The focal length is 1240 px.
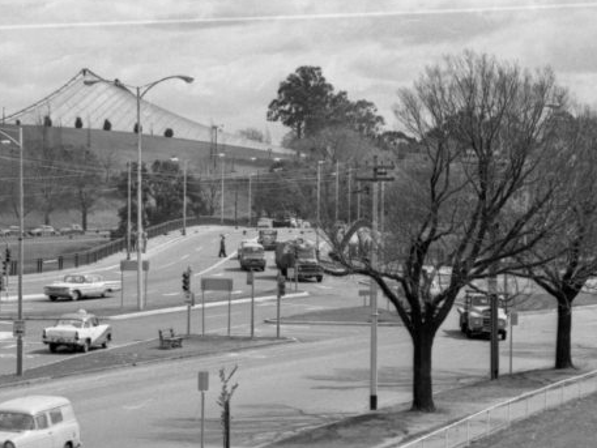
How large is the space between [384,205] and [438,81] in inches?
526

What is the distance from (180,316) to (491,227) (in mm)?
33951

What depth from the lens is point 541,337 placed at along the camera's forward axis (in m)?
64.6

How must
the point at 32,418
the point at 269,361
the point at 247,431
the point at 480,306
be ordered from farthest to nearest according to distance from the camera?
the point at 480,306 → the point at 269,361 → the point at 247,431 → the point at 32,418

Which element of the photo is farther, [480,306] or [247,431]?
[480,306]

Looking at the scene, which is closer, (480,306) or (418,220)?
(418,220)

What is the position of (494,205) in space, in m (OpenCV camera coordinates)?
(5.92, -0.55, 38.35)

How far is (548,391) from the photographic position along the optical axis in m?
38.9

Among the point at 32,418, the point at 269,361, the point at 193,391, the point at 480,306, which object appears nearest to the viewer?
the point at 32,418

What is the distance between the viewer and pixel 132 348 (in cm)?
5495

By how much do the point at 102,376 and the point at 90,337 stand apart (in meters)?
8.53

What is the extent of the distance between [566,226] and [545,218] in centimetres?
164

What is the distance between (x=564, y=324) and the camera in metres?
49.0

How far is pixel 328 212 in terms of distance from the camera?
135 ft

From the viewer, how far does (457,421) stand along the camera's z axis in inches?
1284

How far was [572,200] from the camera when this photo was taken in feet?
132

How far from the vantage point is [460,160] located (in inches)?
1565

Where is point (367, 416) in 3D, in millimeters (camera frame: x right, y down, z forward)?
(2016, 5648, 36652)

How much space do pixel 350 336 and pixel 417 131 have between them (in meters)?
23.9

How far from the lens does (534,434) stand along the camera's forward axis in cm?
3297

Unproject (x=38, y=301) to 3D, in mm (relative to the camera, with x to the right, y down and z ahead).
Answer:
(-16677, 4961, 78232)

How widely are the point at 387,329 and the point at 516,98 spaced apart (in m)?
28.7
